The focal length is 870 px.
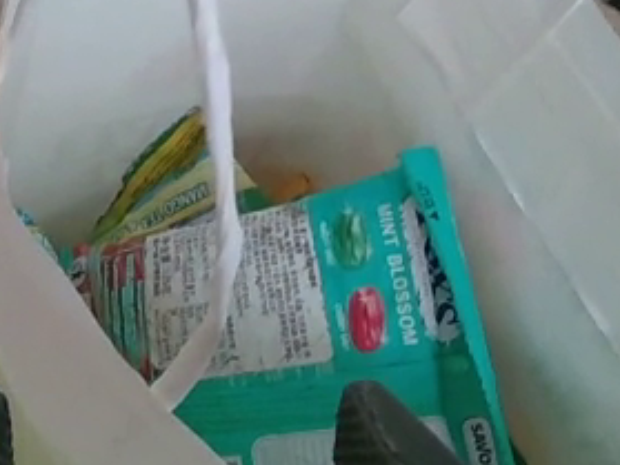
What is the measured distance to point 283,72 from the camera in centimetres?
32.1

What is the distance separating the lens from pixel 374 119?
0.302 m

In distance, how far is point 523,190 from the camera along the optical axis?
25.2cm

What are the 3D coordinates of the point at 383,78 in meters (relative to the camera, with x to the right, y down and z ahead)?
(0.024, -0.051, 0.290)

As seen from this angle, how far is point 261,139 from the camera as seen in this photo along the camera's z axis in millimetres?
352

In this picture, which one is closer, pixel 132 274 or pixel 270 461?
pixel 270 461

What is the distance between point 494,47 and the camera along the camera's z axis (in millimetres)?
248

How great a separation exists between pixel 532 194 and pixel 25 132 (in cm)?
15.7

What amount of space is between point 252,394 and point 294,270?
0.039 metres

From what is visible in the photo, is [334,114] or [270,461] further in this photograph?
[334,114]

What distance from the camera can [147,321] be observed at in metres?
0.283

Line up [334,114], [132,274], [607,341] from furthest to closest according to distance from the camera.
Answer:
[334,114] → [132,274] → [607,341]

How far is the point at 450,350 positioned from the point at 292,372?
4.5cm

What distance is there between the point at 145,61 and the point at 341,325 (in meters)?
0.107

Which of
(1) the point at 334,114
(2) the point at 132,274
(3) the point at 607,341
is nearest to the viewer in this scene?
(3) the point at 607,341

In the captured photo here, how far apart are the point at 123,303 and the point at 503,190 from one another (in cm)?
12.6

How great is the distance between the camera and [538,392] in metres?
0.268

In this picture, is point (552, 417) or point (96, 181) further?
point (96, 181)

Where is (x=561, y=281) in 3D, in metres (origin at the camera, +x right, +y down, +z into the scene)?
(0.066, 0.012, 0.249)

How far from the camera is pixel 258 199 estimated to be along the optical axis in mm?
307

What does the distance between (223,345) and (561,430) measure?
98 mm

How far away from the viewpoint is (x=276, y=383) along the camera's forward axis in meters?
0.265

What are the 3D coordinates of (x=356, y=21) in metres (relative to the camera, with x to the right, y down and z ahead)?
(0.016, -0.071, 0.293)
